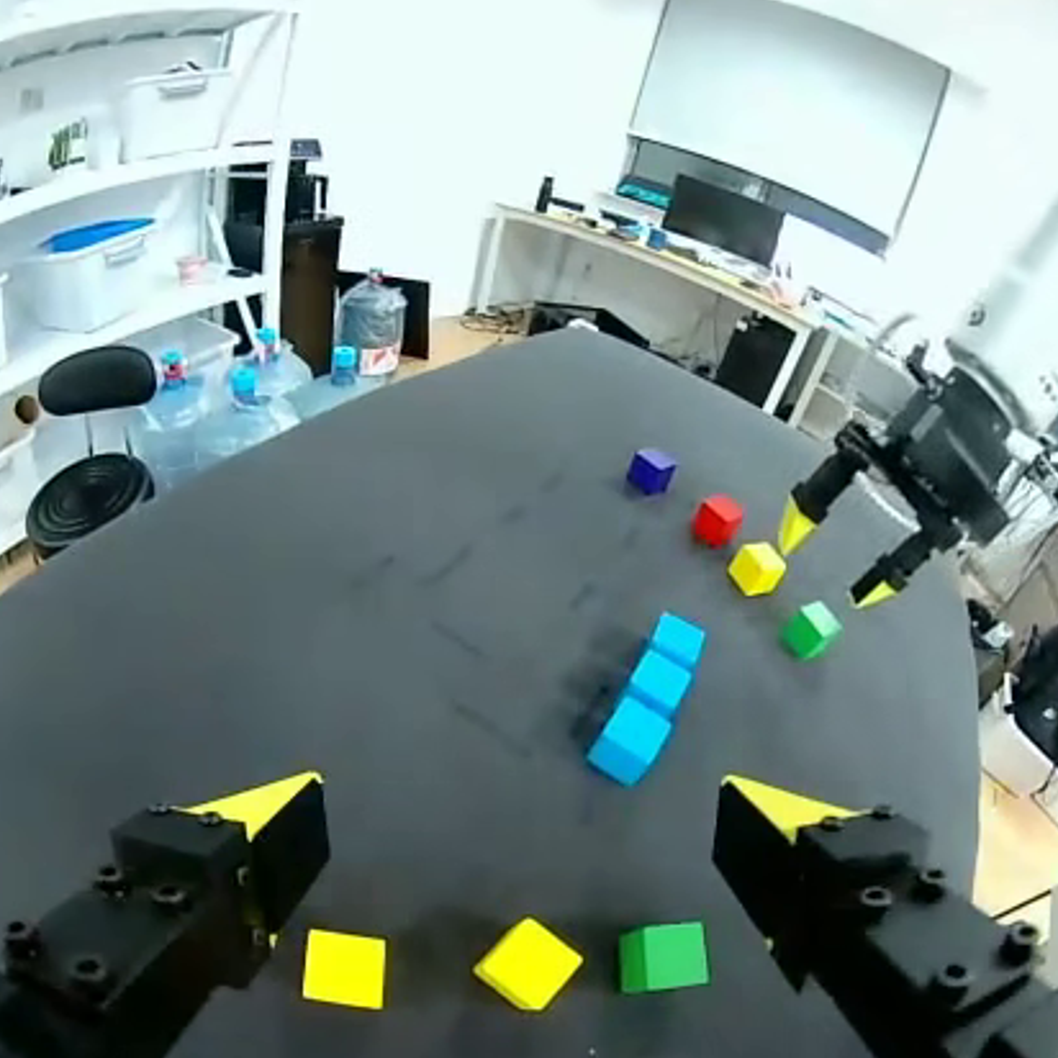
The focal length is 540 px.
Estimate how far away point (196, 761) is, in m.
0.229
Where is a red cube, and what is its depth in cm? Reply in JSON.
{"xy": [715, 522], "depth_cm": 43.4}
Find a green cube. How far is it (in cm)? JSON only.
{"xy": [663, 959], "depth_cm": 18.5}
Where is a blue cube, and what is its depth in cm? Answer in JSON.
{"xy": [630, 743], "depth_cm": 26.1}
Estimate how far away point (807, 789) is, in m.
0.292
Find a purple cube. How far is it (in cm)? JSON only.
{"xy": [653, 471], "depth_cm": 46.5}
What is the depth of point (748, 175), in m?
2.195
